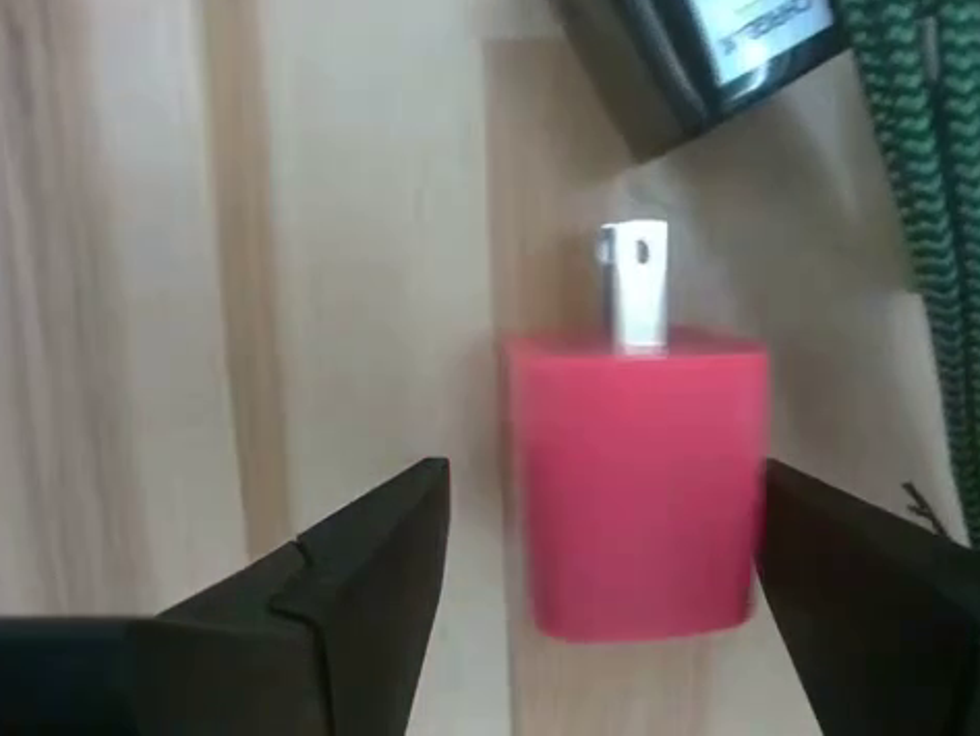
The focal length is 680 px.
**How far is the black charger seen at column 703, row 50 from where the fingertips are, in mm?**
64 mm from the fingertips.

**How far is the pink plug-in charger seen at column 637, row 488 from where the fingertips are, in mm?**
23 mm from the fingertips.

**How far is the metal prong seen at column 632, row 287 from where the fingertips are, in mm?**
34 mm from the fingertips.

